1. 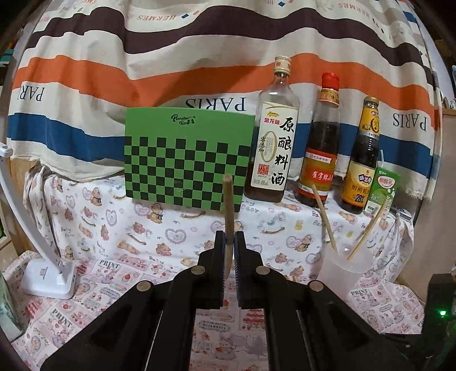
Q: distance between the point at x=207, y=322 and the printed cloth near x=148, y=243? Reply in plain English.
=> 0.171 m or so.
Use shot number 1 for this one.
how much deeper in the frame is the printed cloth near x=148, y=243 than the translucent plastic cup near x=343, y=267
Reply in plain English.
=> I'd say 0.074 m.
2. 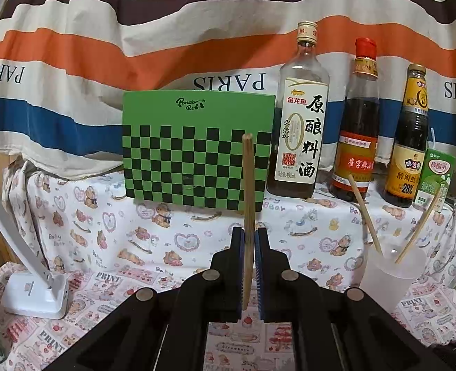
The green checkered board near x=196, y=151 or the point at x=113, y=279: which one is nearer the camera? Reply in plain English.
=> It's the green checkered board near x=196, y=151.
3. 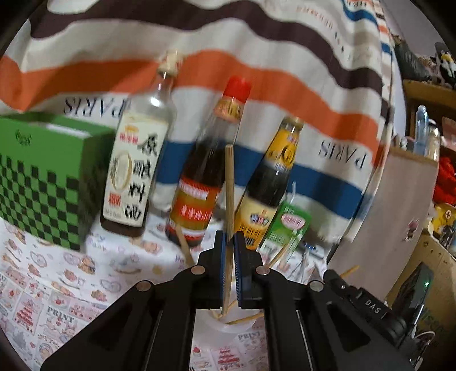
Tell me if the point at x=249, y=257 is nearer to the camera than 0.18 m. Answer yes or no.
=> yes
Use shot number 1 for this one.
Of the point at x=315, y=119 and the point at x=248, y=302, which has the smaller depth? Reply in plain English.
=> Pretty sure it's the point at x=248, y=302.
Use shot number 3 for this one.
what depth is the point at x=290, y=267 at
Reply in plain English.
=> The point at x=290, y=267 sits about 0.330 m away.
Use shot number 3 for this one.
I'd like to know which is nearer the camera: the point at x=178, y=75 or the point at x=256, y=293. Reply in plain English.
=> The point at x=256, y=293 is in front.
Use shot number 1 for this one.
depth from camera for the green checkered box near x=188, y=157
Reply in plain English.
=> I'd estimate 0.215 m.
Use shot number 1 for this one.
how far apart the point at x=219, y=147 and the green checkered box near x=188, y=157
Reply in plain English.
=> Just about 0.041 m.
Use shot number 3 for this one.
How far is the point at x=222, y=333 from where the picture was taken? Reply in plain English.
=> Close to 0.182 m.
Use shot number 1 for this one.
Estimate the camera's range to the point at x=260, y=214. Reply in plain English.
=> 0.267 m, roughly.
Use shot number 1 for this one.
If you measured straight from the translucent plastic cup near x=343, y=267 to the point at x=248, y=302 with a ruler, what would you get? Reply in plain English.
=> Close to 0.236 m.
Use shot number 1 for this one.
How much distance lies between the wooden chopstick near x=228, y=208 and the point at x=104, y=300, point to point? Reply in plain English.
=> Best guess: 0.260 m.
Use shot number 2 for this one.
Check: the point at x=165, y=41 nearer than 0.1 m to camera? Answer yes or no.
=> no
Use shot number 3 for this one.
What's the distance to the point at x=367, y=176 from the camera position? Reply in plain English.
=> Approximately 0.261 m.
